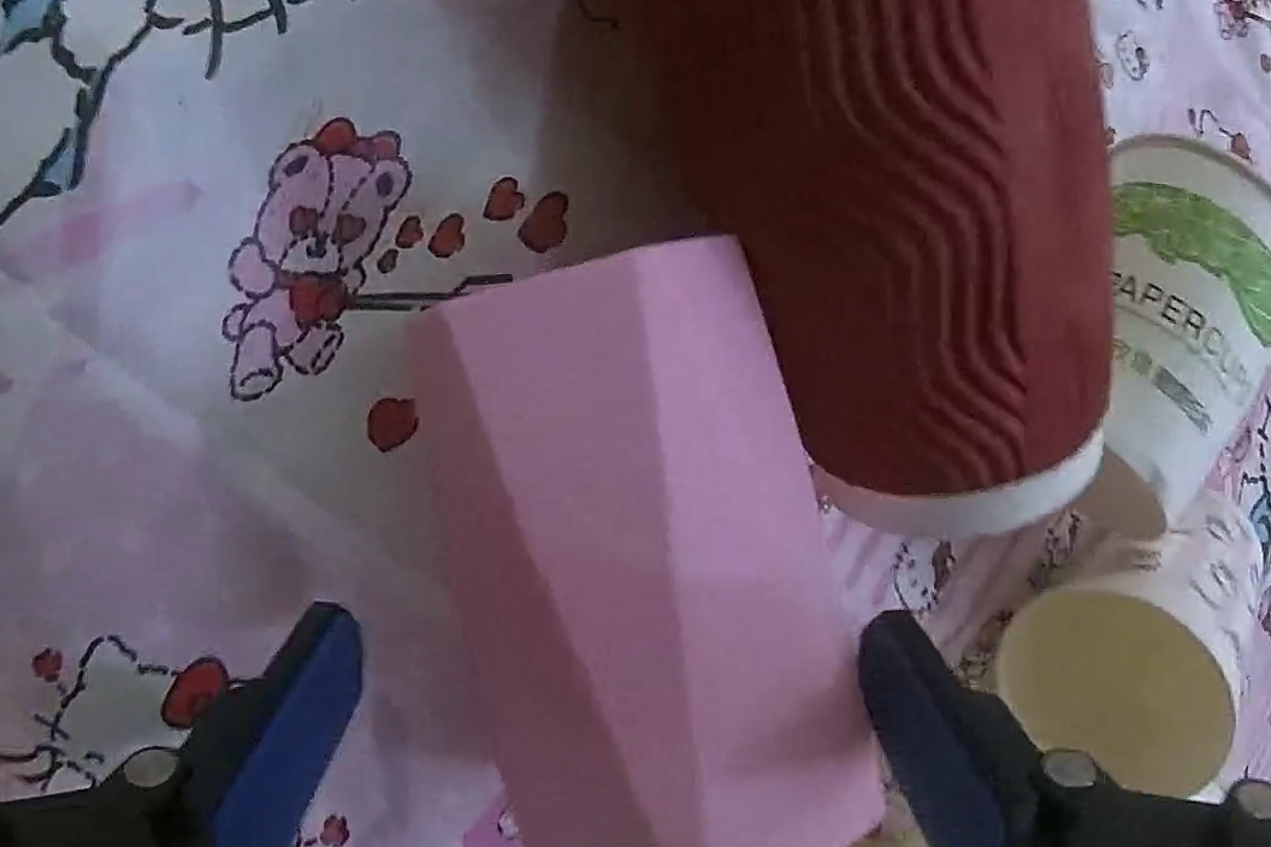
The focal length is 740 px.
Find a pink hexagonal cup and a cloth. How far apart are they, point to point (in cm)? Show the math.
Pink hexagonal cup: pixel (639, 568), depth ~ 8.9 cm
Cloth: pixel (58, 193), depth ~ 9.5 cm
Gap in the image plane ~ 11.2 cm
Depth gap = 9.5 - 8.9 = 0.6 cm
Total distance = sqrt(gap in the image plane**2 + depth gap**2) = sqrt(11.2**2 + 0.6**2) = 11.2 cm
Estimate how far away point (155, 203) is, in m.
0.11
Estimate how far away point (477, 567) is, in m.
0.10
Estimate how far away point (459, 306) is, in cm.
9.0
